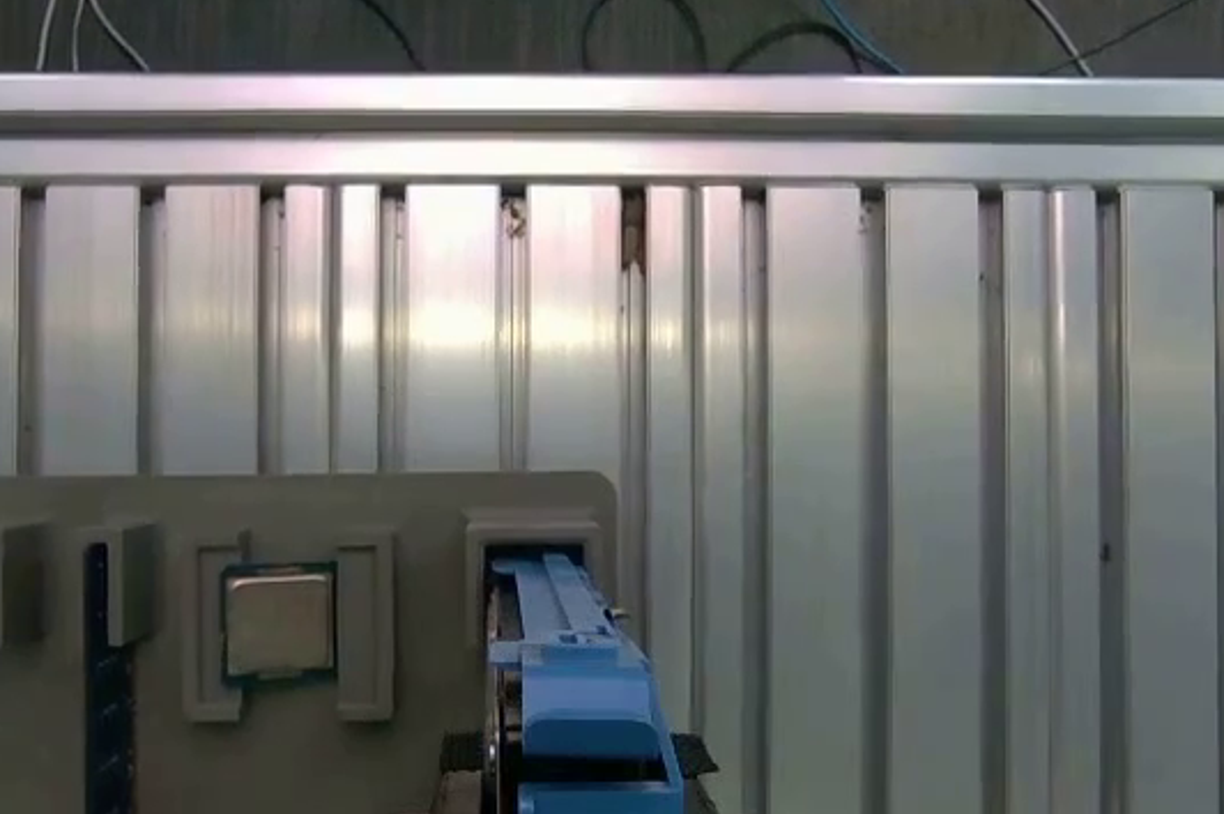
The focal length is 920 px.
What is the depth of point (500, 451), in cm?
30.2
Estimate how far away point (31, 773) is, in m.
0.289
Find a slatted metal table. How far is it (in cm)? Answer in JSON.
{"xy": [926, 435], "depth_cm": 30.3}
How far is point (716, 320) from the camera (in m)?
0.303
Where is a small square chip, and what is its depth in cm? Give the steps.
Position in the image: (277, 624)
Edges: (279, 564), (279, 677)
Span in the image = 677 - 564 = 113 px
Real span ≈ 3.5 cm
Depth = focal length * real span / span in the image = 920 * 3.5 / 113 = 28.5 cm
